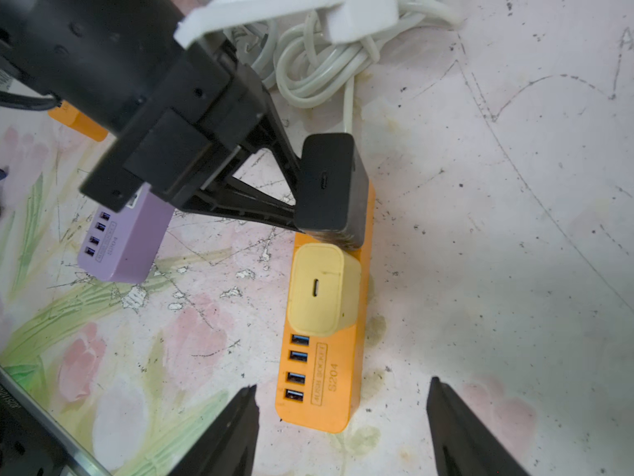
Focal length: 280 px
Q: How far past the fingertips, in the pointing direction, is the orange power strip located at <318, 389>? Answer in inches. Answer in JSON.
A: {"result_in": 2.0}
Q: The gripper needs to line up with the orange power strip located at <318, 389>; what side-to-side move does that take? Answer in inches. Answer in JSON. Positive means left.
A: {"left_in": 0.6}
